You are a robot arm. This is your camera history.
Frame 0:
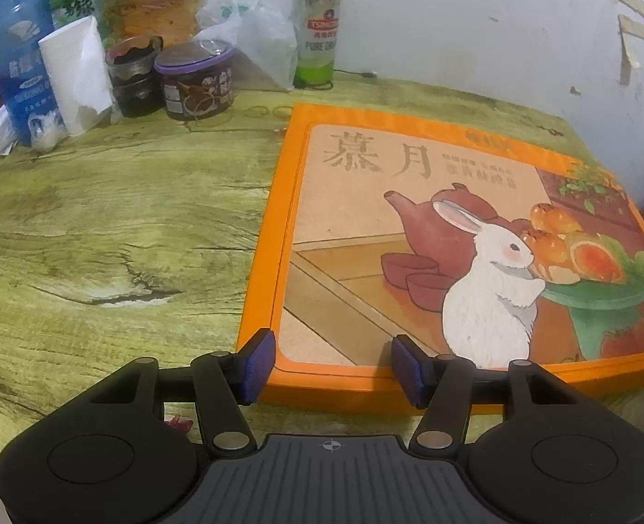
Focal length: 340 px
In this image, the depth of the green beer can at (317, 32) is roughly 38 cm.
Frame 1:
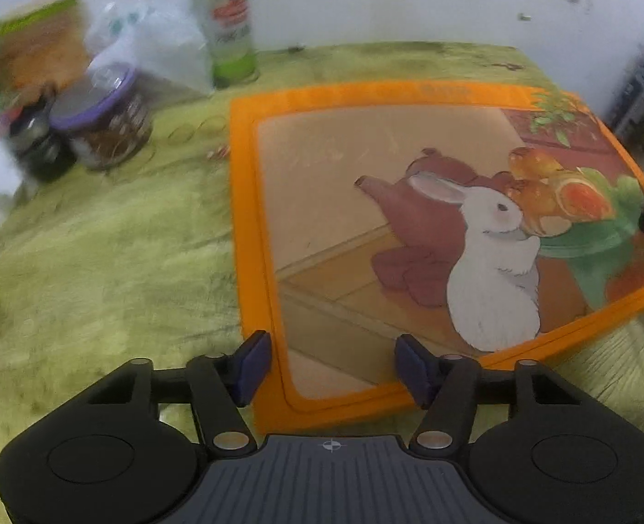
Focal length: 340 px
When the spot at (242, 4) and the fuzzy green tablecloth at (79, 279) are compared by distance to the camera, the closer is the fuzzy green tablecloth at (79, 279).
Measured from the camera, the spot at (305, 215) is 20 cm away.
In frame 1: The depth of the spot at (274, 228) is 20 cm.
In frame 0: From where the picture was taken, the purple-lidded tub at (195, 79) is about 34 cm away.
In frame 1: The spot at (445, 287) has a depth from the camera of 18 cm.
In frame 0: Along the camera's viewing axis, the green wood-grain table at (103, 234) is 27 cm out.
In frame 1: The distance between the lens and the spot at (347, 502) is 5 cm.
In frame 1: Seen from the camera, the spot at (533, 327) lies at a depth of 16 cm.
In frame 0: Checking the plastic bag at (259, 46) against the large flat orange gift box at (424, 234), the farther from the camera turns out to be the plastic bag.
